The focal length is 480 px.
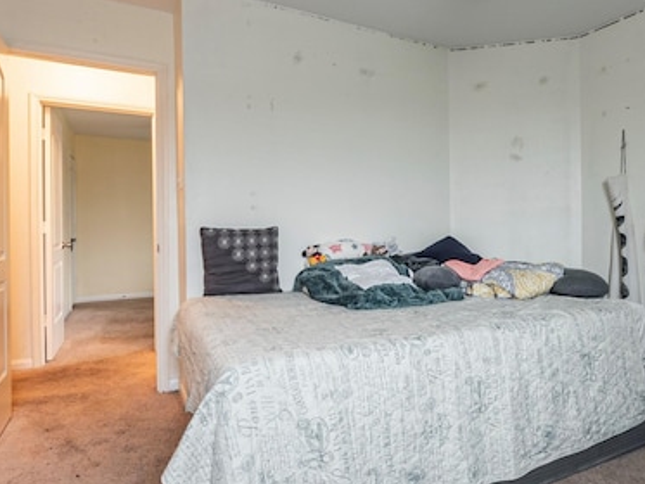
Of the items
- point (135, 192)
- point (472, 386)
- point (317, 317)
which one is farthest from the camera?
point (135, 192)

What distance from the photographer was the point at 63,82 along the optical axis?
3995 millimetres

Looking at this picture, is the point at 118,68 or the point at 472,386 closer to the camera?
the point at 472,386

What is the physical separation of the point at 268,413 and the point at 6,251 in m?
2.17

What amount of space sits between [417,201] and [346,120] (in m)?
0.83

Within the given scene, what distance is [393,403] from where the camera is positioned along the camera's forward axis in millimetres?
1561

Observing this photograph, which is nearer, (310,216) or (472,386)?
(472,386)

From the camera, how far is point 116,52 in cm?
325

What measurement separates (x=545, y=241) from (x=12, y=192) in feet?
12.8

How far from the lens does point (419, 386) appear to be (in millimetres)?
1598

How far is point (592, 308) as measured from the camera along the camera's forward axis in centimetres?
198

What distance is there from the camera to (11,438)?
2.74 m

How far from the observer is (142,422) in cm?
282

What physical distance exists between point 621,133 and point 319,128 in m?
2.09

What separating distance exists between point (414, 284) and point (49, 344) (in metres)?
3.18

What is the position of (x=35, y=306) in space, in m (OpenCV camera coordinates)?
(-2.08, 0.48, 4.05)

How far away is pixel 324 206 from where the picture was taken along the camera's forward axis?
332 cm

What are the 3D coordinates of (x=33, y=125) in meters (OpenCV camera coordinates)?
(-2.07, -0.87, 3.97)

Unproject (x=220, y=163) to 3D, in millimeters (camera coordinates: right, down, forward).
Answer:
(-587, -482, 3058)

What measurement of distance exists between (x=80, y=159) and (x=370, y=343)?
6756mm

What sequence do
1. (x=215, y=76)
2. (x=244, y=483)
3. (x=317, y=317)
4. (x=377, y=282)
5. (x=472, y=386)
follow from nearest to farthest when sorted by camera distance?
1. (x=244, y=483)
2. (x=472, y=386)
3. (x=317, y=317)
4. (x=377, y=282)
5. (x=215, y=76)

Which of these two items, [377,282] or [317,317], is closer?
[317,317]

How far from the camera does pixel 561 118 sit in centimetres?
334
